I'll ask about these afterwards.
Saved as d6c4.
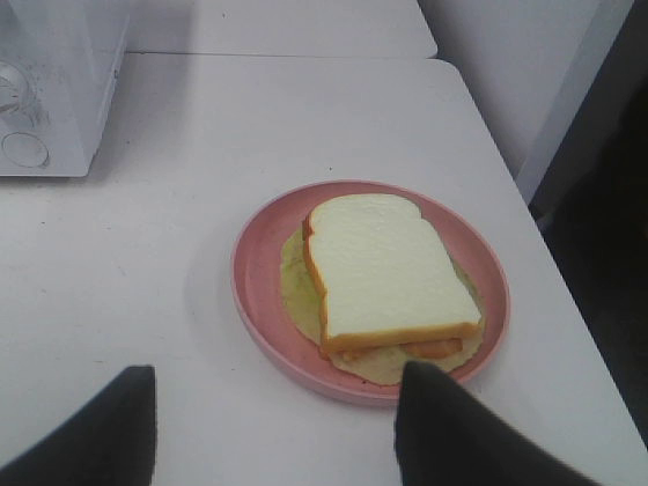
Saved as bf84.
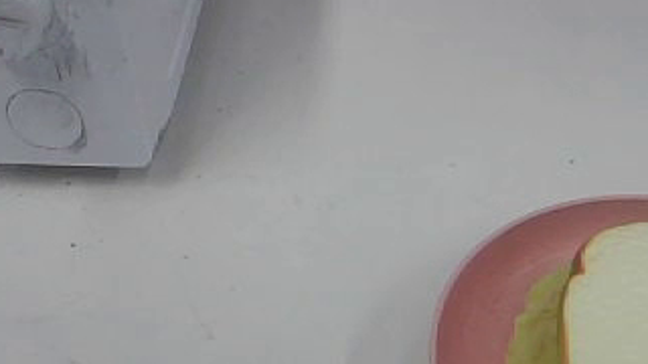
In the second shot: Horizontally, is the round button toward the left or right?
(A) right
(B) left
B
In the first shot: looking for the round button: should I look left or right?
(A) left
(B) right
A
